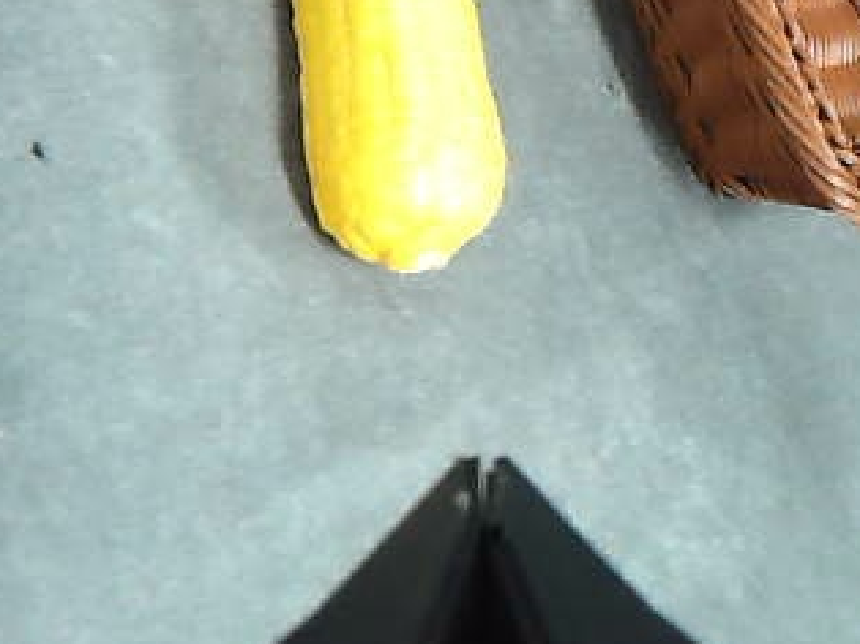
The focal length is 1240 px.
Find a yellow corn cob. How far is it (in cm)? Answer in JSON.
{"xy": [402, 140], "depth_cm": 27.3}
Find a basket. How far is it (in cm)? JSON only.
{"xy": [847, 36], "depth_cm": 48.8}
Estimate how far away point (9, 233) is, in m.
0.243
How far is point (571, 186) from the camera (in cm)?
36.0
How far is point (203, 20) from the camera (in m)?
0.292
